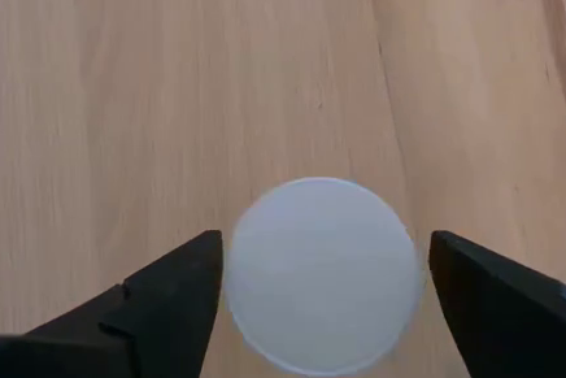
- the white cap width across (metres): 0.04
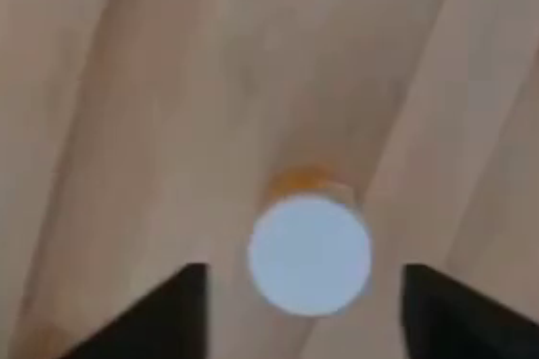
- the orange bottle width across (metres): 0.04
